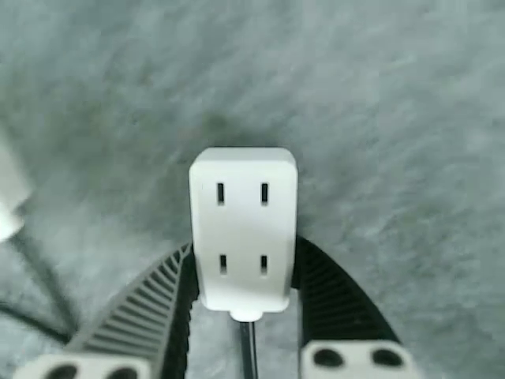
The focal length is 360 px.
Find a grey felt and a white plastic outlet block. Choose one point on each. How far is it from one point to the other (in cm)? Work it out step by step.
Grey felt: at (381, 92), depth: about 11.1 cm
White plastic outlet block: at (242, 187), depth: about 10.5 cm
Gap across the image: about 5.2 cm
Depth gap = 11.1 - 10.5 = 0.6 cm
Distance = sqrt(gap across the image^2 + depth gap^2) = sqrt(5.2^2 + 0.6^2) = 5.2 cm
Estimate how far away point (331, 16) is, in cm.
10.3
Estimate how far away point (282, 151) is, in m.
0.12
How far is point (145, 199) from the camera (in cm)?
13.3
